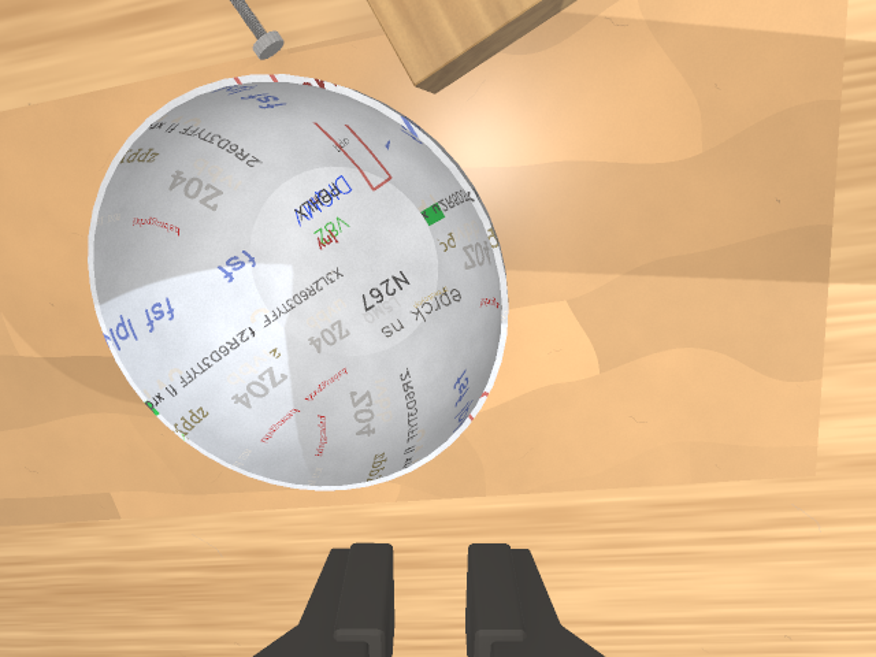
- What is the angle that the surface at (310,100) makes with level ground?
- around 71 deg
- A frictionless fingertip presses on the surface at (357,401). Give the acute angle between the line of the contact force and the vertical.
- around 52 deg
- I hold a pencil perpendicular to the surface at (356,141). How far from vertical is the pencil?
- around 48 deg
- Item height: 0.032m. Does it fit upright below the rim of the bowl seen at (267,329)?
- yes
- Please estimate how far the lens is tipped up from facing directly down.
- around 22 deg
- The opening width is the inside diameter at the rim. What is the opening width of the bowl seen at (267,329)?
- around 0.144m
